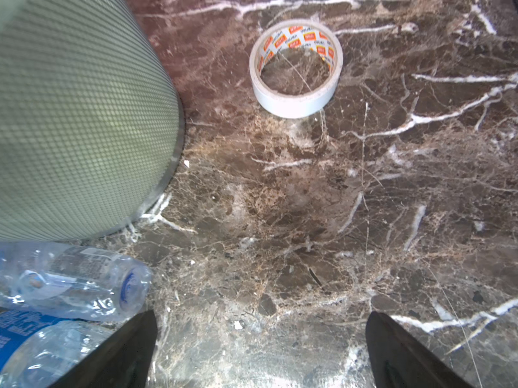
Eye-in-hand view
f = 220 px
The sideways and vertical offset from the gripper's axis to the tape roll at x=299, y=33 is 4.6 cm right and 13.2 cm up.
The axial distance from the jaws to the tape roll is 21.8 cm.
